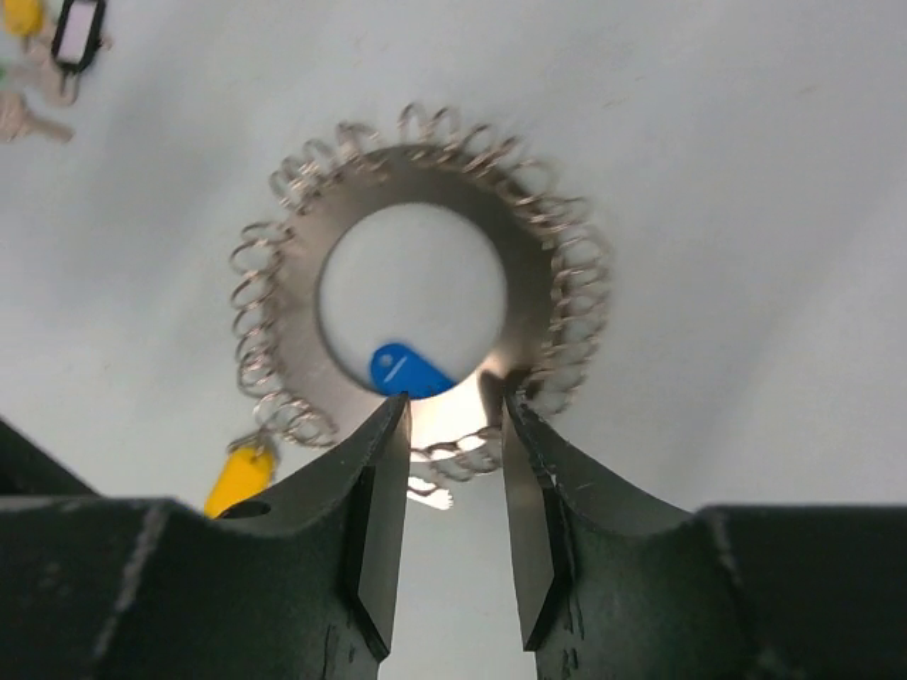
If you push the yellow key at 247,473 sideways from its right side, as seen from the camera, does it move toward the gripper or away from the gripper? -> away from the gripper
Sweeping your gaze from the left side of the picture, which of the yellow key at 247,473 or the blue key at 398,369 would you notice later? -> the blue key
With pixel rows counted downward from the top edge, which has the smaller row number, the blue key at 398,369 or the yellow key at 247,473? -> the blue key
